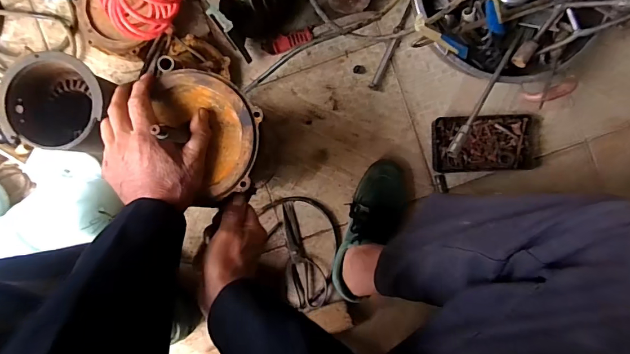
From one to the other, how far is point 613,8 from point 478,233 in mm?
473

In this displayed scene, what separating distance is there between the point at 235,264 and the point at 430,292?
256mm

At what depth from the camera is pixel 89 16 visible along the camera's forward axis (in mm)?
702

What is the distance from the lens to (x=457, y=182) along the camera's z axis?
753mm

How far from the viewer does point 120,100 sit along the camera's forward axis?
42.2 centimetres

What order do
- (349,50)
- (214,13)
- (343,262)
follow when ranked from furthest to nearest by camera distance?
(349,50) > (343,262) > (214,13)

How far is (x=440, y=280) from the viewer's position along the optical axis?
1.537ft

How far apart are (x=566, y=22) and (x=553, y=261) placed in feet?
1.591

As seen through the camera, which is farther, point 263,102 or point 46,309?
point 263,102

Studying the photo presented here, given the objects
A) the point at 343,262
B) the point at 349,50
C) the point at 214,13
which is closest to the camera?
the point at 214,13

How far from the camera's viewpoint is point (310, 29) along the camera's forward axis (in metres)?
0.734

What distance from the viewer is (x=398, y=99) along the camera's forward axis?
74.8 cm

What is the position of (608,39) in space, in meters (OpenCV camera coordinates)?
(0.568, -0.265, 0.742)

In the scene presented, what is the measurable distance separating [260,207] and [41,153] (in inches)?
16.43

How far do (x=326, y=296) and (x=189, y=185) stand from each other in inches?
16.97

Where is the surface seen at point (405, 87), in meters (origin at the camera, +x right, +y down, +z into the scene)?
(0.176, -0.174, 0.748)

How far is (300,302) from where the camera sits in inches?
29.68

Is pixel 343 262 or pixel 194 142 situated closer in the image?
pixel 194 142

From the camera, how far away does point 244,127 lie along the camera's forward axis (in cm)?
43.5

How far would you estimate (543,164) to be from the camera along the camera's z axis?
2.447 ft

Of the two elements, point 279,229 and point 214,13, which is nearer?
point 214,13

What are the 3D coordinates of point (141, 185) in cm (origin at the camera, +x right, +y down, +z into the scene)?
(-18.3, 0.9, 40.4)

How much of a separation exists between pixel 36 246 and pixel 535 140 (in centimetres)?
91.8
